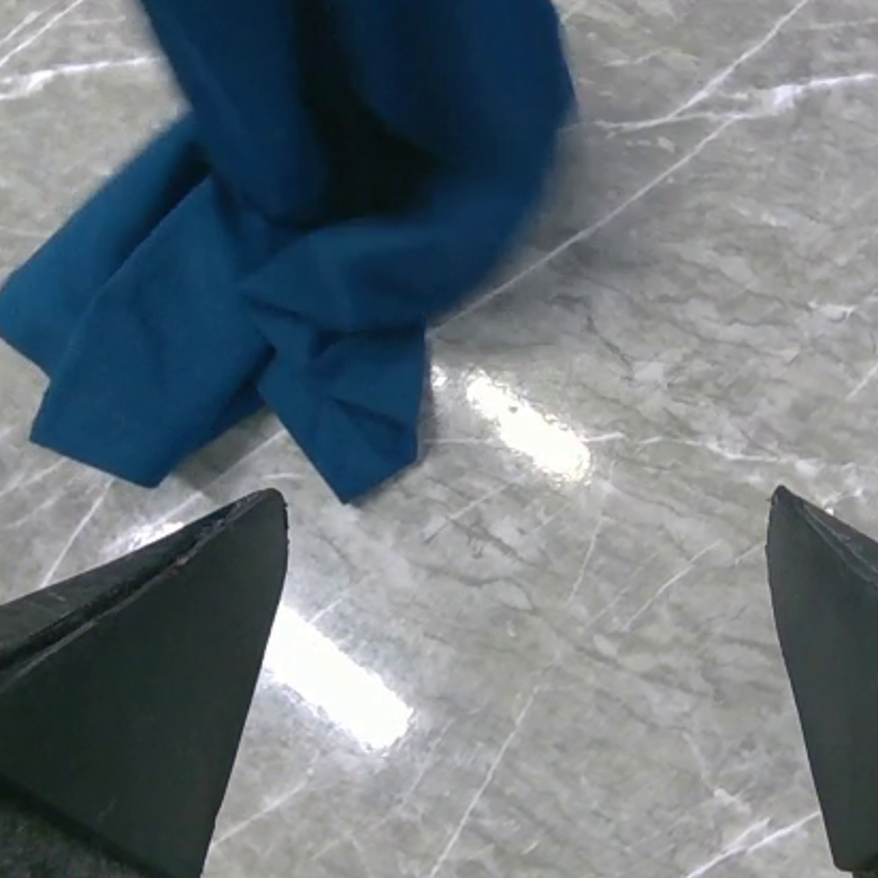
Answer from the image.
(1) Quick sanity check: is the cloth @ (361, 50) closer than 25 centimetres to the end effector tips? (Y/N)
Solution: Y
